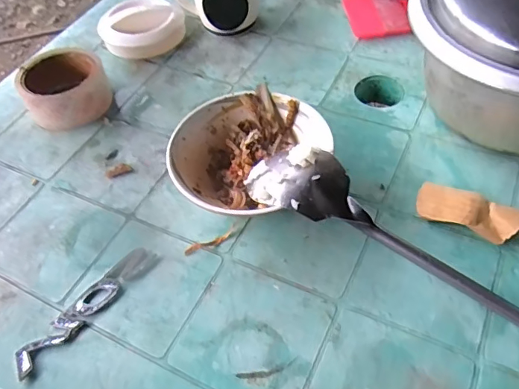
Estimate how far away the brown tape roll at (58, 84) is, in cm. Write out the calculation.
Endpoints: (15, 88), (111, 88)
Actual size ~ 11.2 cm
Apparent size = 111 - 15 = 96 px
Focal length ~ 470 px
Depth = focal length * actual size / apparent size = 470 * 11.2 / 96 = 54.8 cm
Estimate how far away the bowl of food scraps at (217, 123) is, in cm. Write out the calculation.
Endpoints: (165, 151), (334, 151)
Actual size ~ 16.1 cm
Apparent size = 334 - 165 = 169 px
Depth = focal length * actual size / apparent size = 470 * 16.1 / 169 = 44.8 cm
